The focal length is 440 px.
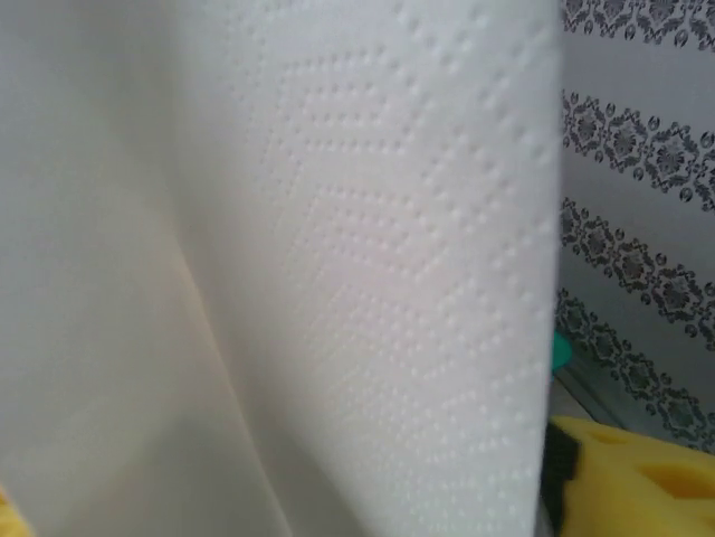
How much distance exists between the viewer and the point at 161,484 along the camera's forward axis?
83 millimetres

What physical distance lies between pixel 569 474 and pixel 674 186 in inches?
19.14

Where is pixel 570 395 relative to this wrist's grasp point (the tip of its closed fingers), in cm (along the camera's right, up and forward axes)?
(30.3, -13.9, 52.9)

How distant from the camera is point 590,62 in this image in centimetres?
51.4

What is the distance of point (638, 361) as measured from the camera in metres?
0.548

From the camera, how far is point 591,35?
1.654 ft

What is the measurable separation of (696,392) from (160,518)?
577 millimetres

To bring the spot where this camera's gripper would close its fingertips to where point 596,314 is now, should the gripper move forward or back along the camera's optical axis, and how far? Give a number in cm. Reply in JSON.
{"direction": "forward", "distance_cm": 50.9}

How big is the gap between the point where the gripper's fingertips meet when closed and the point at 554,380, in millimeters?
638

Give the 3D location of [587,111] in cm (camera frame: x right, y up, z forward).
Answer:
(28.2, 19.9, 53.6)

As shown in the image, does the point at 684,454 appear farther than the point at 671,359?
No

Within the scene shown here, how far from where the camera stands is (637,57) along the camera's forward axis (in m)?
0.457

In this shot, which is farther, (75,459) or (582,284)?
(582,284)

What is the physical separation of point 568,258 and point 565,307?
77 millimetres

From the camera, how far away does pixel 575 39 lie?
52.8cm

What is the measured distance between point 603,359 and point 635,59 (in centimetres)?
37.8

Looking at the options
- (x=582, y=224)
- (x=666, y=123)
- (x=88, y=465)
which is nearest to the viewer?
(x=88, y=465)

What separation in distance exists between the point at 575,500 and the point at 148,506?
0.252 feet

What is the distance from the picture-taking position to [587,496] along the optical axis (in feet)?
0.240

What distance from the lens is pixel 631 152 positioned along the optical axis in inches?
19.26

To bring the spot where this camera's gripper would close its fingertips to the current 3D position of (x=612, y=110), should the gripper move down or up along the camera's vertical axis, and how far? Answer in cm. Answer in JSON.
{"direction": "up", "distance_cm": 22.3}

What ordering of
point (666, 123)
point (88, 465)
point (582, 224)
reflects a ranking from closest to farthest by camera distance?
point (88, 465), point (666, 123), point (582, 224)

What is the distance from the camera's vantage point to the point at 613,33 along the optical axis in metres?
0.477

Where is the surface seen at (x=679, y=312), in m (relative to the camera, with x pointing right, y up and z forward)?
(0.353, -0.043, 0.476)

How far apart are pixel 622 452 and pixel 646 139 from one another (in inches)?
19.99

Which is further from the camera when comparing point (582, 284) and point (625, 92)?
point (582, 284)

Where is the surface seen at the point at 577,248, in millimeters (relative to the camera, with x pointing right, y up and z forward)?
(306, 34, 610)
